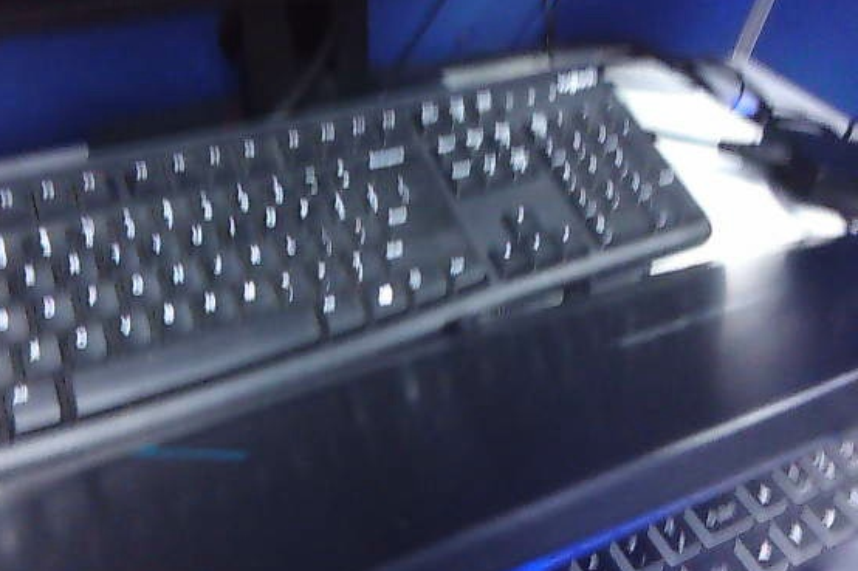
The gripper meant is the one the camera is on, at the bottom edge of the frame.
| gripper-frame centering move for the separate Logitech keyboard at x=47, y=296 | 14 centimeters left, 8 centimeters down. |
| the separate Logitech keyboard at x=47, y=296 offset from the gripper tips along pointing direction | 21 centimeters. |
